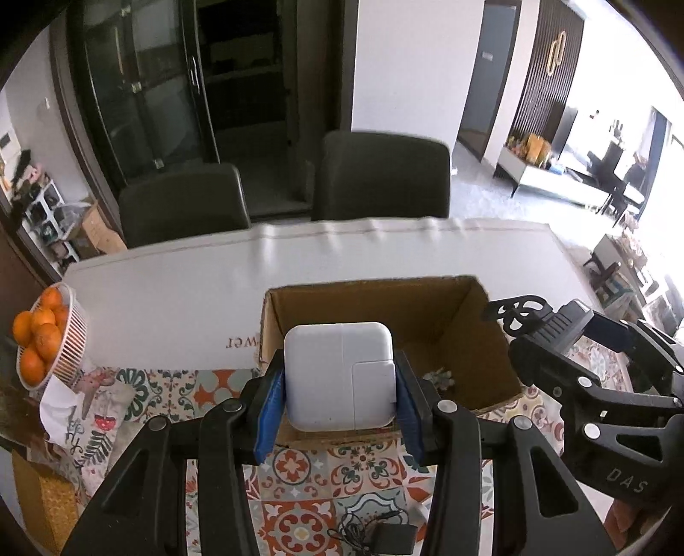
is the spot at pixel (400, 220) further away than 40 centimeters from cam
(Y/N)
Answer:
Y
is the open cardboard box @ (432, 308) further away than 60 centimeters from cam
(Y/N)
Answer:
N
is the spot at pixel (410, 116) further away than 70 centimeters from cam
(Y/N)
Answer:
Y
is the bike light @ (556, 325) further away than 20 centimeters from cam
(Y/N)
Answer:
N
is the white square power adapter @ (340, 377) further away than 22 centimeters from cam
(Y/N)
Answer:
N
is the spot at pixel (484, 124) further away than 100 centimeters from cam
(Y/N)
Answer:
Y
